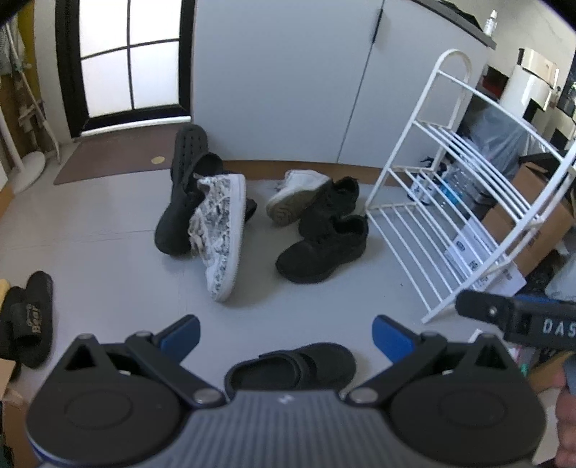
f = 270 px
Input: Which is farther away in this picture, the spot at pixel (143,314) or the spot at pixel (444,408)?
Output: spot at pixel (143,314)
Input: I'd like to know the distance between the spot at pixel (174,141) and the spot at pixel (208,327). Answer in centimetres. Round it. Just the number.
Output: 88
Input: how much farther is the spot at pixel (174,141) compared to the spot at pixel (208,327)
Answer in centimetres. Round it. Just the number.
Output: 48
Input: Judging from the image, how far is the spot at pixel (143,314) from the spot at pixel (444,408)? Answer in centimetres. Round it. Just the number.
Output: 64
Input: In this picture, how far from the camera is the spot at pixel (203,140)? Answer in centimetres. Round it. Just the number.
Output: 70
Input: Camera distance of the spot at pixel (164,292)? Answer in centimetres. Round it. Just the number.
Output: 60
